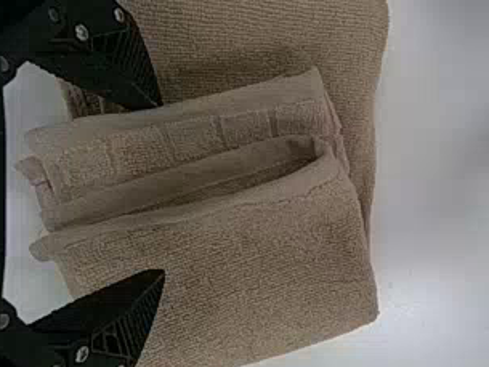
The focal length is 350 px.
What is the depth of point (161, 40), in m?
0.20
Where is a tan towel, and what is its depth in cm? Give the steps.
Position in the image: (260, 247)
Endpoints: (186, 204), (258, 359)
Size in the image = √((258 - 186)² + (359 - 204)²) = 171 px
Real size ≈ 11.2 cm
Distance = focal length · real size / size in the image = 350 · 11.2 / 171 = 22.9 cm
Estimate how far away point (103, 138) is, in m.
0.19
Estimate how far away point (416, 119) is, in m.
0.26
